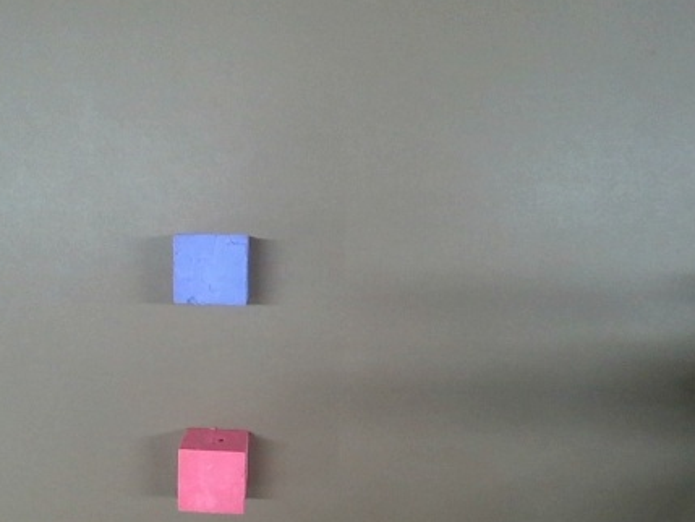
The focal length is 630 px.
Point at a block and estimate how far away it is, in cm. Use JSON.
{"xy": [214, 454], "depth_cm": 55.7}
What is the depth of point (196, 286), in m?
0.53
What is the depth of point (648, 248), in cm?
57.5
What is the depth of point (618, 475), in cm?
61.2
